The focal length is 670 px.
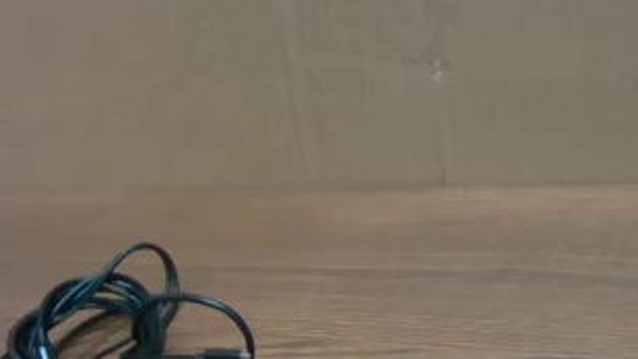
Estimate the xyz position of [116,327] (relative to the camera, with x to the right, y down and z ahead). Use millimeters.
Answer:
(-149, 111, 520)

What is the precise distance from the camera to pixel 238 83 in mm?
696

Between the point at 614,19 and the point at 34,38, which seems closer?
the point at 614,19

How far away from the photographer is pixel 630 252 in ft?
1.55

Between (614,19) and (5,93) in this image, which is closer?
(614,19)

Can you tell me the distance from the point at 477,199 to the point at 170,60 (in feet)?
1.14

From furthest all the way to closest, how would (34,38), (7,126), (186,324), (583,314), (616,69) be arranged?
1. (7,126)
2. (34,38)
3. (616,69)
4. (186,324)
5. (583,314)

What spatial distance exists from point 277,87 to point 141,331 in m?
0.30

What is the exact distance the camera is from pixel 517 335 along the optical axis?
1.344 ft

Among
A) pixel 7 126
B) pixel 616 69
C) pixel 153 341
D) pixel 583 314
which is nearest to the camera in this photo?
pixel 583 314

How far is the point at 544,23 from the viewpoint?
0.56m

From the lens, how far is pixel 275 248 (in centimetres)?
58.9

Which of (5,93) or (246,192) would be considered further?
(5,93)

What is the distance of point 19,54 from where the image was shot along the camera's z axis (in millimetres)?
795

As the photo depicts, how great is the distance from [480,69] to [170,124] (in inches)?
13.50

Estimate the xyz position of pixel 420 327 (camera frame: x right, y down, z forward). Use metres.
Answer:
(0.068, 0.099, 0.441)

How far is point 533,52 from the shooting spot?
22.30 inches

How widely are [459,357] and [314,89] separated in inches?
13.37

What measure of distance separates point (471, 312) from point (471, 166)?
0.703 feet

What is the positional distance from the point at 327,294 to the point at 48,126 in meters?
0.47

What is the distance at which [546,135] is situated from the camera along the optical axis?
0.59 metres

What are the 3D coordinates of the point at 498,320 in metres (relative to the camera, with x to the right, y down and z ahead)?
(0.119, 0.093, 0.428)

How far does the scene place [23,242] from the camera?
0.71 metres
